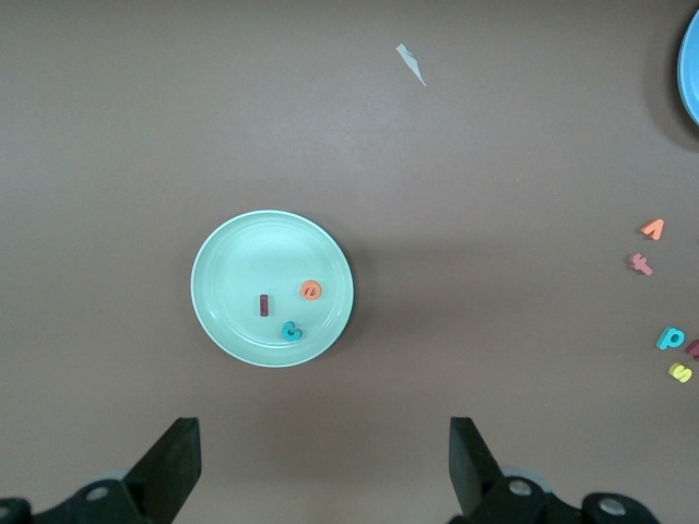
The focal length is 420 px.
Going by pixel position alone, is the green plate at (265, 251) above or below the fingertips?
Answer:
above
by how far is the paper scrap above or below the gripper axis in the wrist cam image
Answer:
272 millimetres up
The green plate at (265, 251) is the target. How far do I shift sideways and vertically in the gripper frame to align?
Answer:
98 millimetres left, then 49 millimetres up
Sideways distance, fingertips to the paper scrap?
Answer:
74 millimetres right
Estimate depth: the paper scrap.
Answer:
around 486 millimetres
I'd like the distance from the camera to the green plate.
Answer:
around 525 millimetres
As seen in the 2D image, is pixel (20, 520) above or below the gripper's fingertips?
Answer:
below
